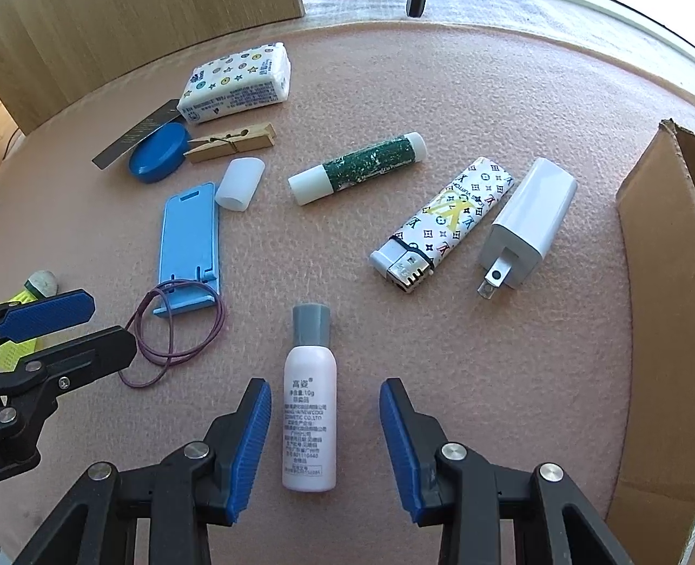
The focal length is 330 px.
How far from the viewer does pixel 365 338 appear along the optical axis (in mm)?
138

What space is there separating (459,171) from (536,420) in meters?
0.124

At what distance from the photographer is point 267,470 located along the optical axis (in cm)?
12.2

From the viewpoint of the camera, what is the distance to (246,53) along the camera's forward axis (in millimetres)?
193

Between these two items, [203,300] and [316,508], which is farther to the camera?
[203,300]

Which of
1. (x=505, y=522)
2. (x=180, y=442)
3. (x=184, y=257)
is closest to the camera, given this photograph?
(x=505, y=522)

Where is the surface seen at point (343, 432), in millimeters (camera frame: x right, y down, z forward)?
(-1, 60, 125)

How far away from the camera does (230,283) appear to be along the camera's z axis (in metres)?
0.157

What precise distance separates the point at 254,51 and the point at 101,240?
174 millimetres

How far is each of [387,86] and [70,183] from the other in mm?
295

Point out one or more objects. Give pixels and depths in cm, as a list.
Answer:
- pink tabletop (430,386): 12.7 cm

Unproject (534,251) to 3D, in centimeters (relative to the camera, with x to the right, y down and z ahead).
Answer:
(6.7, -1.2, 10.6)

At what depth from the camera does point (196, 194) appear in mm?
178

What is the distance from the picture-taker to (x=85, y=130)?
0.267m

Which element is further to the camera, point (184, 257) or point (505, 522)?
point (184, 257)

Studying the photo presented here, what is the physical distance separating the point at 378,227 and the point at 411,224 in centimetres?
1.9

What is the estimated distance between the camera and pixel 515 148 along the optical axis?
0.535 feet

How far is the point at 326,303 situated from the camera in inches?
5.74
